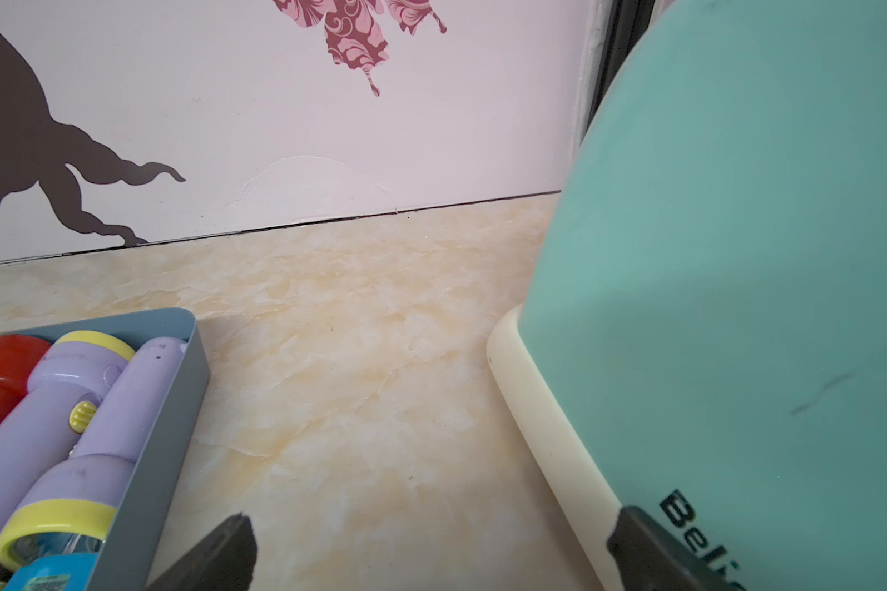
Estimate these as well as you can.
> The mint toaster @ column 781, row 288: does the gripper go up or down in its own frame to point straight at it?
up
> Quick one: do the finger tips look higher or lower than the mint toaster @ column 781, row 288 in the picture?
lower
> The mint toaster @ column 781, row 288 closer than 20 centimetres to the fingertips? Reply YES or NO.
YES
